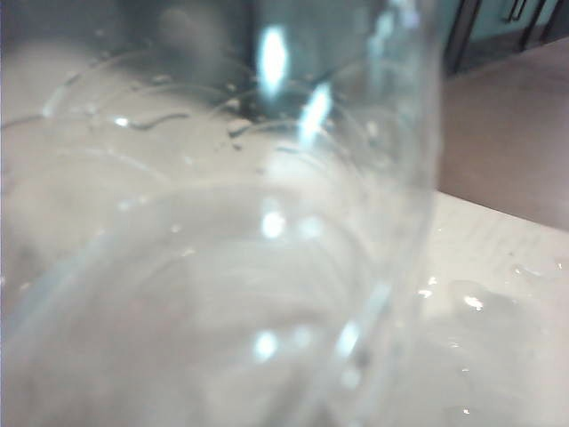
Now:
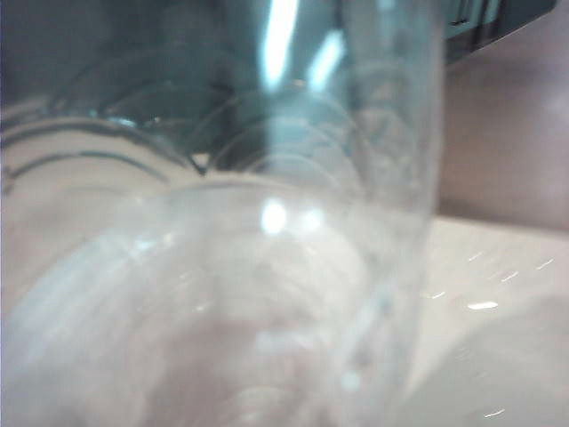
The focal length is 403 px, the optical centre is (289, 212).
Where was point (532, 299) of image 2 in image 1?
[540, 296]
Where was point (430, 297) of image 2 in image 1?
[426, 276]
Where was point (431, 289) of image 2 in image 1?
[429, 268]
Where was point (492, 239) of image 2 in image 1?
[506, 228]
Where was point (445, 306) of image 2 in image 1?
[441, 288]
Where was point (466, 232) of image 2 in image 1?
[479, 216]
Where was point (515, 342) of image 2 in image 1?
[512, 339]
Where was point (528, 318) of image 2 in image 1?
[532, 316]
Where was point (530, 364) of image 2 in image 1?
[525, 365]
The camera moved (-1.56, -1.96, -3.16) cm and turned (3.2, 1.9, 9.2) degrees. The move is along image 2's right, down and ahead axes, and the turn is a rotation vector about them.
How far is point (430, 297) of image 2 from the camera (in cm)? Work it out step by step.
Match in image 1: (426, 276)
Lens distortion: small
Corrected for the turn = (426, 276) rotated by (-3.2, -1.9, -9.2) degrees = (423, 277)
Parallax in y = 277 - 297 = -20 px
Pixels from centre = 277 - 212 = 65 px
Depth = (focal length * move down - pixels from centre * move ahead) / parallax = (403 * (-1.96) - 65 * (-3.16)) / (-20) = (-789.88 - (-205.4)) / (-20) = -584.48 / (-20) = 29.2 cm
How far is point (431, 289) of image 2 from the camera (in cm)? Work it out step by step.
Match in image 1: (429, 268)
Lens distortion: small
Corrected for the turn = (429, 268) rotated by (-3.2, -1.9, -9.2) degrees = (424, 268)
Parallax in y = 268 - 289 = -21 px
Pixels from centre = 268 - 212 = 56 px
Depth = (focal length * move down - pixels from centre * move ahead) / parallax = (403 * (-1.96) - 56 * (-3.16)) / (-21) = (-789.88 - (-176.96)) / (-21) = -612.92 / (-21) = 29.2 cm
